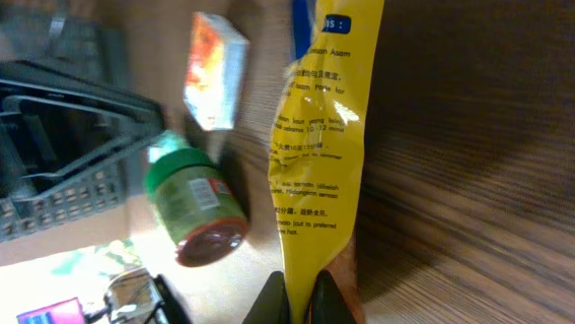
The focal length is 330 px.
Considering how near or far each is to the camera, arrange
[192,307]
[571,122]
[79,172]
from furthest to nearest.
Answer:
[192,307] → [79,172] → [571,122]

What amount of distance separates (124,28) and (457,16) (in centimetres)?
61.3

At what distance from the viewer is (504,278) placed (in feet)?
0.38

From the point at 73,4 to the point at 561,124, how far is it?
0.93m

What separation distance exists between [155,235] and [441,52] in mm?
625

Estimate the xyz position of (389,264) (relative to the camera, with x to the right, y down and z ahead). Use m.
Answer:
(0.051, 0.051, 0.160)

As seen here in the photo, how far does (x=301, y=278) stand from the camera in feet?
0.26

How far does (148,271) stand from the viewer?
0.77 metres

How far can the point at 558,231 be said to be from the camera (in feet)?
0.33

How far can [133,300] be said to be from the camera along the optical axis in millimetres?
2298

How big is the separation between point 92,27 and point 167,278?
45.5cm

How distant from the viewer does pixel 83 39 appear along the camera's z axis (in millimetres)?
555

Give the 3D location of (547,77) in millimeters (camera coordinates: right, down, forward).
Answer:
(79, -26, 98)

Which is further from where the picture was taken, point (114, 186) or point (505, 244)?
point (114, 186)

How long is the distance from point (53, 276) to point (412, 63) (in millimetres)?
2942

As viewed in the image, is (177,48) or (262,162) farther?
(177,48)

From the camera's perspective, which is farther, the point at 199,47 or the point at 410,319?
the point at 199,47

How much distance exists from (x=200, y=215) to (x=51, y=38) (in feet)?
1.64

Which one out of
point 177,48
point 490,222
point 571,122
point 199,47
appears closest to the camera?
point 571,122

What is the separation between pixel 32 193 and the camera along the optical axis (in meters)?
0.17

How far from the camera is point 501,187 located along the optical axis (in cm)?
11.3

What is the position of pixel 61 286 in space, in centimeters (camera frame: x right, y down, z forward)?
(-161.7, 89.4, 235.0)

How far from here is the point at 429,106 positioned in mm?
131
